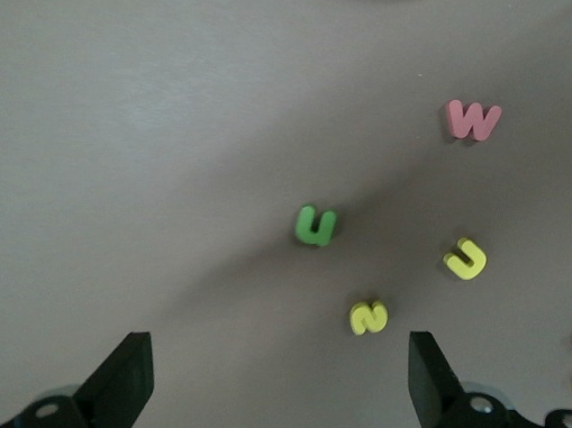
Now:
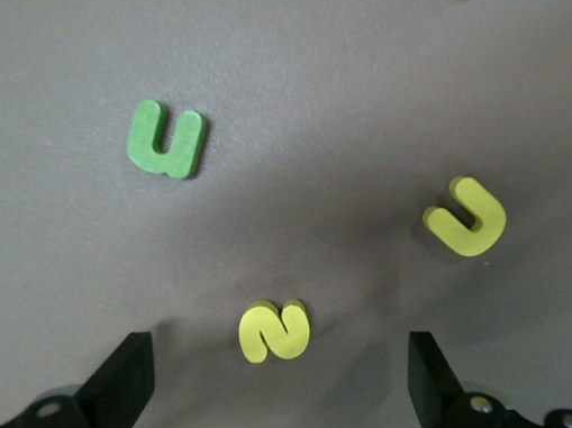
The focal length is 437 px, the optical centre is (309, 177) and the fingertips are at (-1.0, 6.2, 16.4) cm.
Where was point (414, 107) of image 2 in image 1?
[441, 201]
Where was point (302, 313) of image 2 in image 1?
[383, 310]
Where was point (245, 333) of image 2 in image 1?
[354, 320]
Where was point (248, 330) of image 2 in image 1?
[356, 319]
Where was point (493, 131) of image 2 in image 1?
[482, 214]
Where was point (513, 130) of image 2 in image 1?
[491, 214]
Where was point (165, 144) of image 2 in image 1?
[313, 226]
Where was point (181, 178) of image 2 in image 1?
[324, 245]
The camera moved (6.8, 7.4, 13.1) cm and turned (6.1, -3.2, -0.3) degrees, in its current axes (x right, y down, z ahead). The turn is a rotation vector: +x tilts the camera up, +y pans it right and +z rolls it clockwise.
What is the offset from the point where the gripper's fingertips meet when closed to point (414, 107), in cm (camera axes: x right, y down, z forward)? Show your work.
Same point in image 1: (441, 201)
Lens distortion: small
Corrected for the turn = (441, 201) rotated by (-6.1, 3.2, 0.3) degrees = (470, 250)
Shift in y = 250 - 107 = 143 px
Pixels from centre = 250 - 177 = 73 px
Depth = (focal length · move down - pixels from centre · move ahead) / shift = (437 · 7.4 - 73 · 13.1) / 143 = (3233.8 - 956.3) / 143 = 2277.5 / 143 = 15.9 cm
Right of the camera = (x - centre x) · depth / focal length = (414 - 309) · 15.9 / 437 = 3.8 cm
Down from the camera = (y - centre y) · depth / focal length = (107 - 177) · 15.9 / 437 = -2.5 cm
From the fingertips = (right, down, depth) - fingertips = (3.8, -2.5, 15.9) - (-1.0, 6.2, 16.4) = (4.8, -8.7, -0.5) cm
Is that point where the fingertips would close? no
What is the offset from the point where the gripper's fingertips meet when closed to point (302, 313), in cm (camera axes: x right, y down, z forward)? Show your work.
Same point in image 1: (383, 310)
Lens distortion: small
Corrected for the turn = (383, 310) rotated by (-6.1, 3.2, 0.3) degrees = (411, 365)
Shift in x = 411 - 302 = 109 px
Pixels from centre = 411 - 309 = 102 px
Depth = (focal length · move right - pixels from centre · move ahead) / shift = (437 · 6.8 - 102 · 13.1) / 109 = (2971.6 - 1336.2) / 109 = 1635.4 / 109 = 15.0 cm
Right of the camera = (x - centre x) · depth / focal length = (302 - 309) · 15.0 / 437 = -0.2 cm
Down from the camera = (y - centre y) · depth / focal length = (313 - 177) · 15.0 / 437 = 4.7 cm
From the fingertips = (right, down, depth) - fingertips = (-0.2, 4.7, 15.0) - (-1.0, 6.2, 16.4) = (0.8, -1.5, -1.4) cm
Is that point where the fingertips would close? maybe
